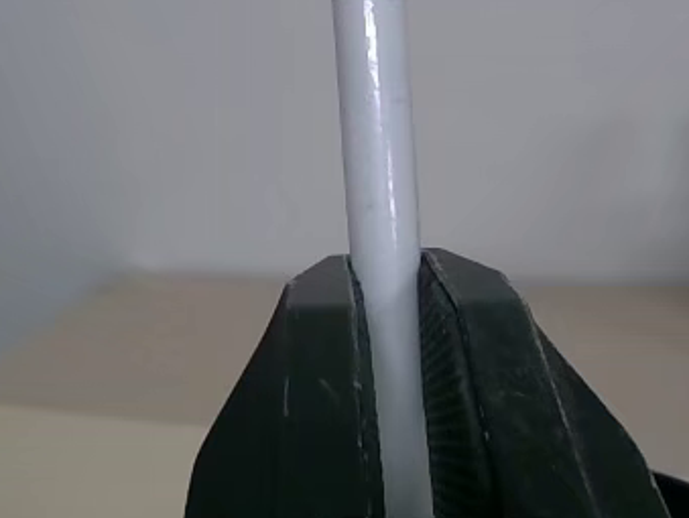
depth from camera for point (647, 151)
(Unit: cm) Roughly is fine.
about 46 cm
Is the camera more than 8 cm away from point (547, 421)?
no
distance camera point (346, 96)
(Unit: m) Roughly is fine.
about 0.10 m
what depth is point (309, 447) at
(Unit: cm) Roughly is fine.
about 6 cm
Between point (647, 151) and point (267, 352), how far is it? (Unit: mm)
about 434 mm
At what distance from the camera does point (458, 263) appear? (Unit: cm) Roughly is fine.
about 9 cm
